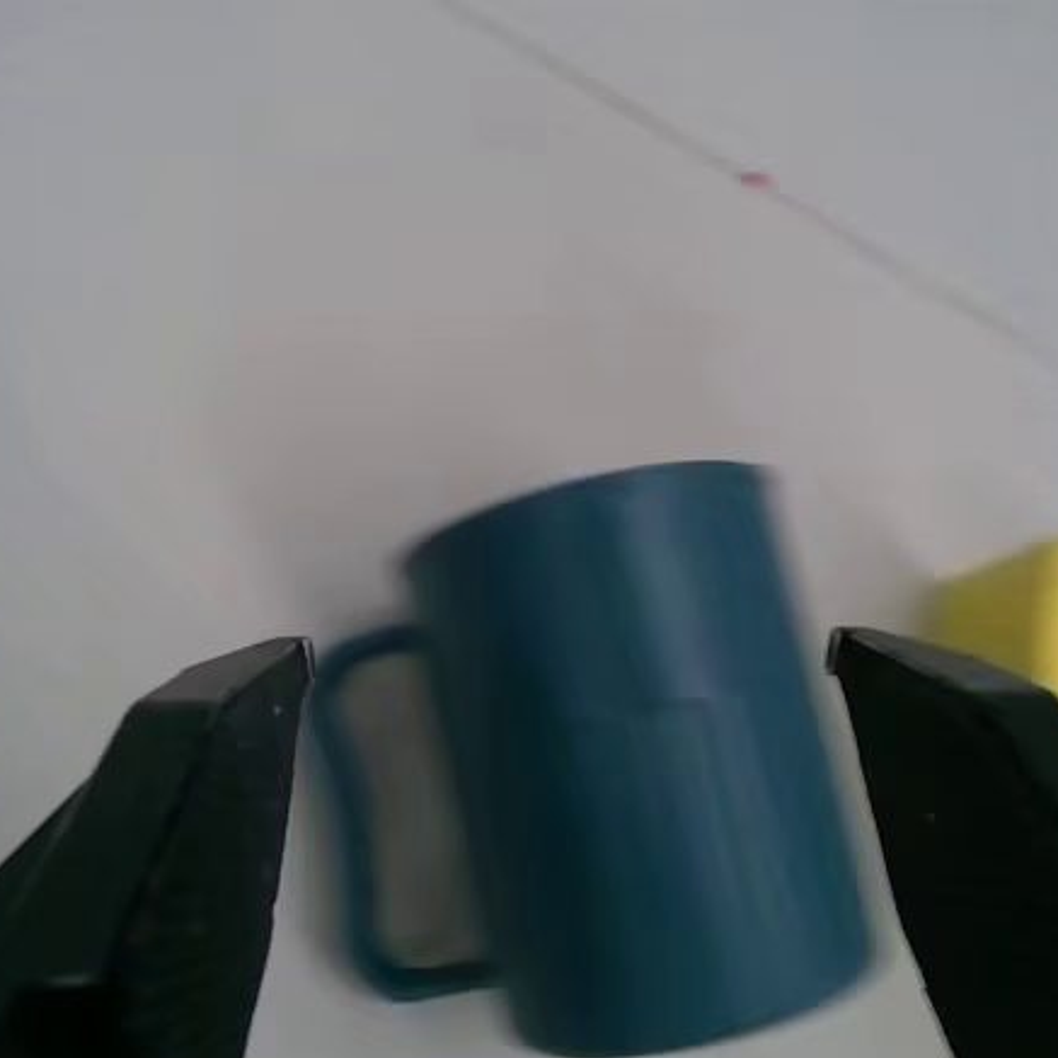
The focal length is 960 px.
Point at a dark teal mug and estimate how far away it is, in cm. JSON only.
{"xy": [604, 635], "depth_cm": 14.5}
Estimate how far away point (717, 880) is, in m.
0.141
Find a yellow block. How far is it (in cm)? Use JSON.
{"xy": [1049, 616], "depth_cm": 21.0}
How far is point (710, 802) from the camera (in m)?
0.142
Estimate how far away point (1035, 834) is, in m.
0.065
